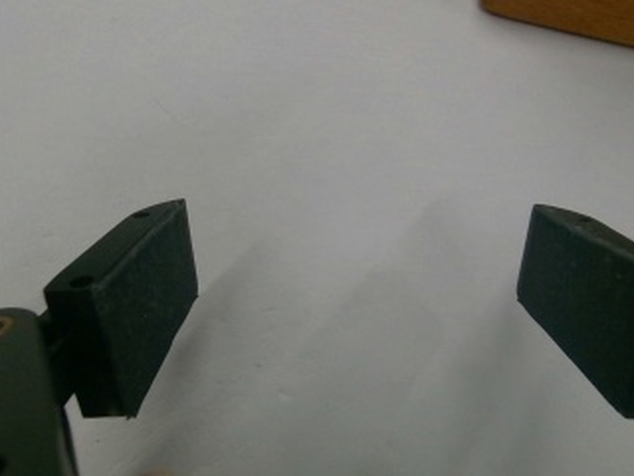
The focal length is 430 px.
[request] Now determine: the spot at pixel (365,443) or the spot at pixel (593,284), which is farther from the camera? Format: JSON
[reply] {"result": "spot at pixel (365,443)"}
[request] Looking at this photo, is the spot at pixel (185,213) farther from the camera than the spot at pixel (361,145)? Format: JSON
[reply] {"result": false}
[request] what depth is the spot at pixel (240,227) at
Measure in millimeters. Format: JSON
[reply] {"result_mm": 126}
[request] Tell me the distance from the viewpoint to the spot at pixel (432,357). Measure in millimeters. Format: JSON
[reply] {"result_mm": 113}
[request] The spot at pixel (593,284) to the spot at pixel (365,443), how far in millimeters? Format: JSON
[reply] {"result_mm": 63}
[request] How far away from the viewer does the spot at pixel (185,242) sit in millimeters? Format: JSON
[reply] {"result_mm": 98}
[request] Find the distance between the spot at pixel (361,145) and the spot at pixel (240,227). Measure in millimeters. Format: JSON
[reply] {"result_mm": 48}
